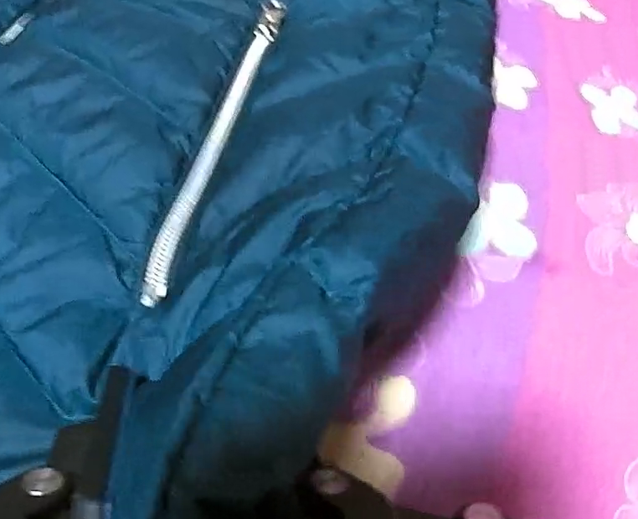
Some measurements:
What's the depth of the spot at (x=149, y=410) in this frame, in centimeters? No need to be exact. 9 cm
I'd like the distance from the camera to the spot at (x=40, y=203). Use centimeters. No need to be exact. 16 cm
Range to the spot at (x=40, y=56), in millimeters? 207 mm
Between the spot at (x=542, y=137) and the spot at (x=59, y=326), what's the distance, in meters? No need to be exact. 0.20 m
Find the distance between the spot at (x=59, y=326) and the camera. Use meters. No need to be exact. 0.13 m
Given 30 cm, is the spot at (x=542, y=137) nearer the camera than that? Yes
